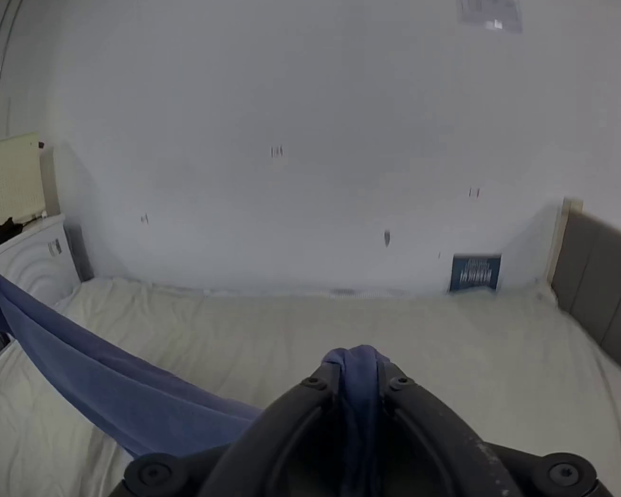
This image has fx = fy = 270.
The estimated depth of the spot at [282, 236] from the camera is 35.3 inches.
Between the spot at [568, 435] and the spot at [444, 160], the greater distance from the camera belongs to the spot at [444, 160].
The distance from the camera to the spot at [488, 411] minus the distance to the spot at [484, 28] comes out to -6.3 inches.
